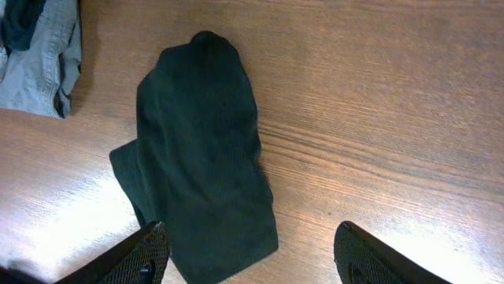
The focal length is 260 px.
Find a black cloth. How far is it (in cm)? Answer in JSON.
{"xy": [190, 176], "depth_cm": 27.2}
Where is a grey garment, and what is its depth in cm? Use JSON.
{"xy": [42, 73], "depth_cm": 34.5}
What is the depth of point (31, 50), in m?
0.340
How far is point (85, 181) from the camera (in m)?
0.391
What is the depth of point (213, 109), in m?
0.263
